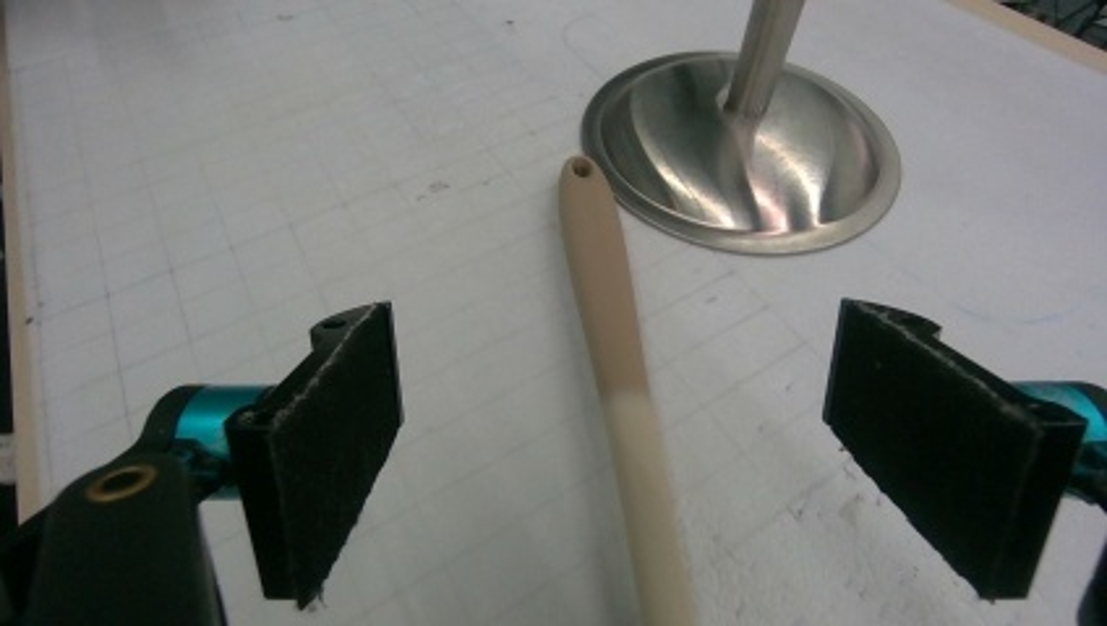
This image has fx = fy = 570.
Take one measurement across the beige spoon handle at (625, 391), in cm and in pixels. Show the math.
True span ≈ 1.6 cm
Endpoints: (600, 397), (649, 387)
Apparent span = √((649 - 600)² + (397 - 387)²) = 50 px
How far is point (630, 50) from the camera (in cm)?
31.7
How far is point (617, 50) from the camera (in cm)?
31.7
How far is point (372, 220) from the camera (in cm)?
23.8
